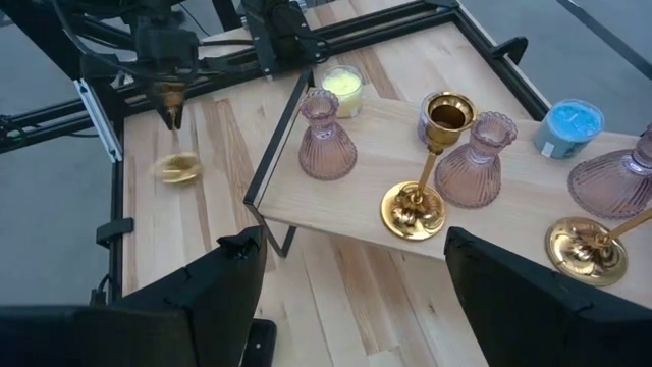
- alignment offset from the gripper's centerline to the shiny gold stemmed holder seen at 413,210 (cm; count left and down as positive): [-7.8, 8.9]
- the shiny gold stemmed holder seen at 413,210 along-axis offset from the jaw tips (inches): 8.5
